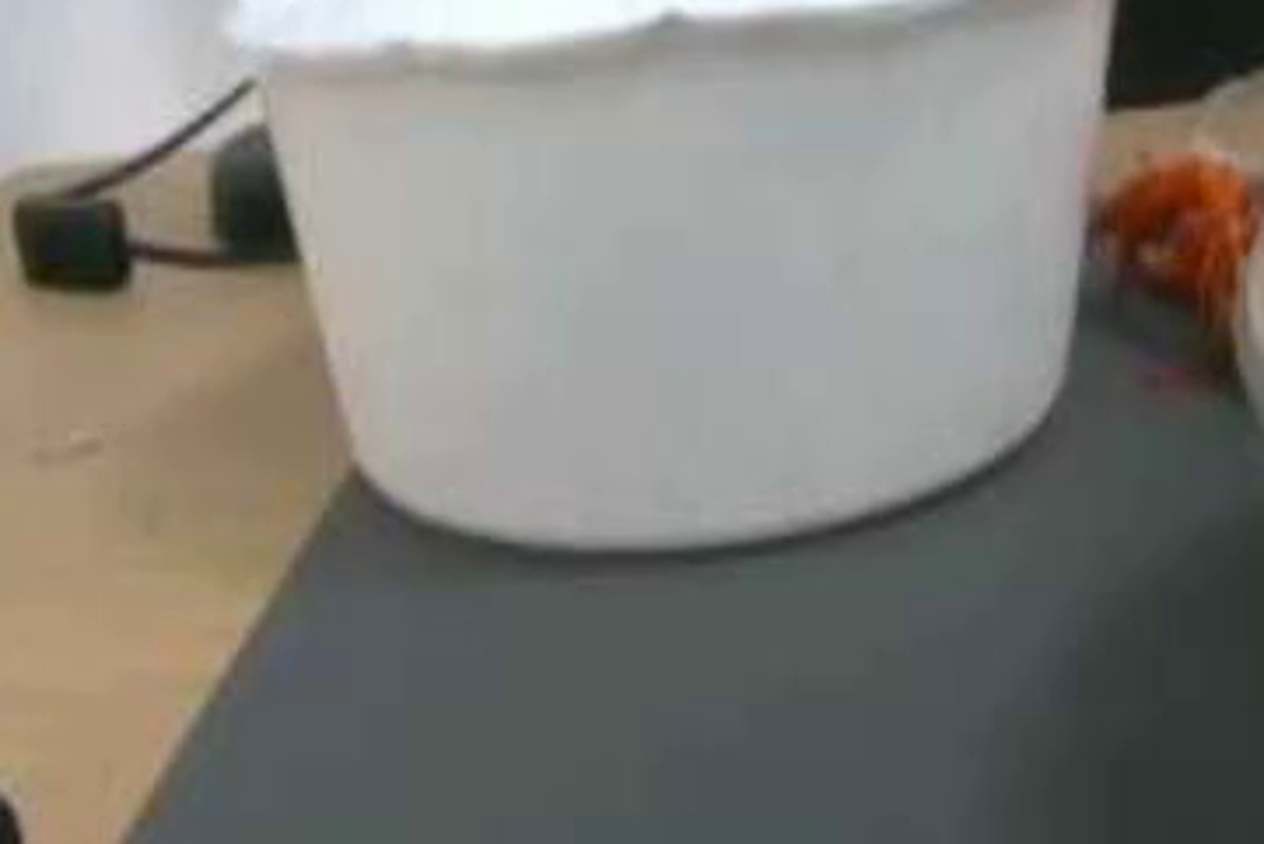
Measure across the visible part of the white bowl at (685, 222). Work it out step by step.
Actual size ≈ 18.3 cm
Opposite edges: (305, 266), (1088, 176)
Apparent size = sqrt((1088 - 305)^2 + (266 - 176)^2) = 788 px
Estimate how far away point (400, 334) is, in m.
0.387
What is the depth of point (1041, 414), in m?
0.425
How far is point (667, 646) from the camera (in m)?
0.356
